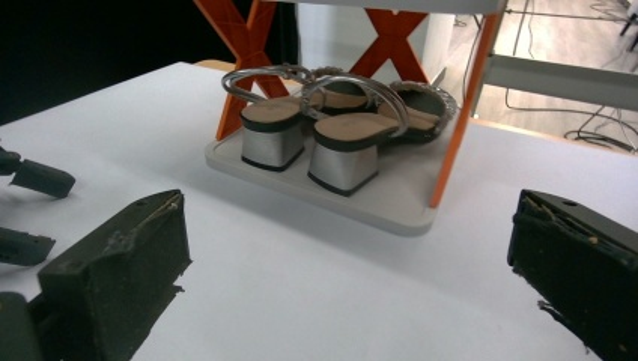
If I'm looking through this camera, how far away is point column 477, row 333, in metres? 0.200 metres from the camera.
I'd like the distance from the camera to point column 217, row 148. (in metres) 0.352 metres or so.
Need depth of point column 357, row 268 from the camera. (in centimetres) About 23.8 centimetres.
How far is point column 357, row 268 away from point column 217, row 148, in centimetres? They're about 20.4 centimetres apart.
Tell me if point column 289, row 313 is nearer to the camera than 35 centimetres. Yes.
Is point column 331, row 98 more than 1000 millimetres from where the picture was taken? No.
